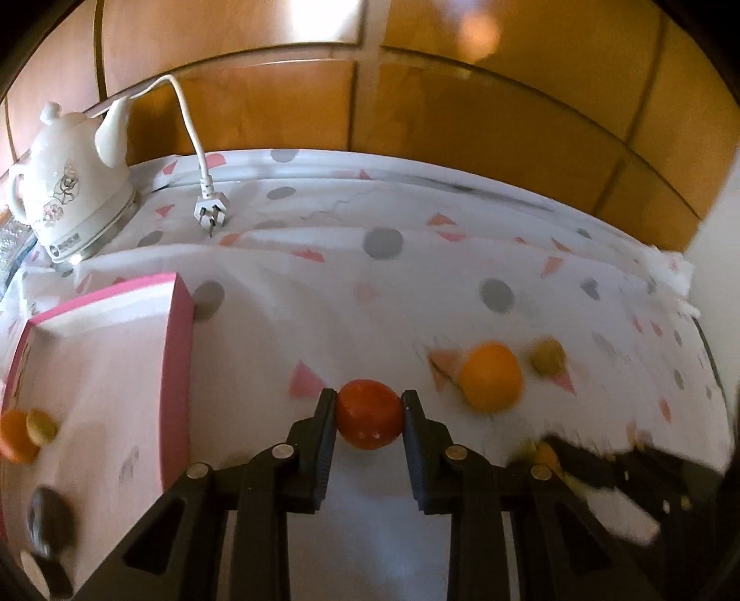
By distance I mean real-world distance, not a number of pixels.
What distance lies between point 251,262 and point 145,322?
8.7 centimetres

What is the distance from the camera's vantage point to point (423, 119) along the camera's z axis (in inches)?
10.23

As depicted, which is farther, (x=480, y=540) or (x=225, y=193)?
(x=225, y=193)

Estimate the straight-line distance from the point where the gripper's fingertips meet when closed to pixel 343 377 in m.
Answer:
0.026

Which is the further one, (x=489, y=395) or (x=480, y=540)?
(x=489, y=395)

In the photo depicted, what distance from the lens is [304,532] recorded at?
0.329 feet

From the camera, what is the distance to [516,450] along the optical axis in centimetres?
13.9

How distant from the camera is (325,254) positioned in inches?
7.78

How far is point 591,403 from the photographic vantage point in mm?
162

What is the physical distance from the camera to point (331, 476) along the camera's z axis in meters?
0.119

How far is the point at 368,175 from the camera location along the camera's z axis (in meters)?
0.291

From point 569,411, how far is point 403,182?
10.94 inches

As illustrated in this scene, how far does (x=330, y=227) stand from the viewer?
0.207 m

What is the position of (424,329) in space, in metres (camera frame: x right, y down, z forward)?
(0.037, 0.005, 0.182)

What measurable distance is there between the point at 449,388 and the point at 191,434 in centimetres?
14.6

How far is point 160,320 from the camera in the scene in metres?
0.152

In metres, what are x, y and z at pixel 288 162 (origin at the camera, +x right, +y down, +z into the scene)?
(-0.085, -0.173, 0.264)

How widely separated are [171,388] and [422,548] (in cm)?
14.3

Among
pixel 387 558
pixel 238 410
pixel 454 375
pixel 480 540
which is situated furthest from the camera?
pixel 454 375

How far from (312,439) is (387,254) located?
156mm

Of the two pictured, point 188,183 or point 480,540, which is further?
point 188,183

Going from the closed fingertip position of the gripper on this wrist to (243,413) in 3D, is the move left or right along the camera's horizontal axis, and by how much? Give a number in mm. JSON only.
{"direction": "left", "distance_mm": 63}

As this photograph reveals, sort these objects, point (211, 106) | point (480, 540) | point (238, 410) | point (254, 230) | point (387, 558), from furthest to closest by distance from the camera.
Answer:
point (211, 106) → point (254, 230) → point (238, 410) → point (387, 558) → point (480, 540)

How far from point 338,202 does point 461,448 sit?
0.784ft

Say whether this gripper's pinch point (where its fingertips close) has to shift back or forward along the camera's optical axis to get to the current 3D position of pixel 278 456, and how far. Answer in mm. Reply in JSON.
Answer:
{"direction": "back", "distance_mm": 57}

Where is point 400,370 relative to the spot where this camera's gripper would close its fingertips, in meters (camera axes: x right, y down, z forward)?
(0.019, -0.007, 0.031)

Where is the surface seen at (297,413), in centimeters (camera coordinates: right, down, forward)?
(-3.5, 4.6, 13.6)
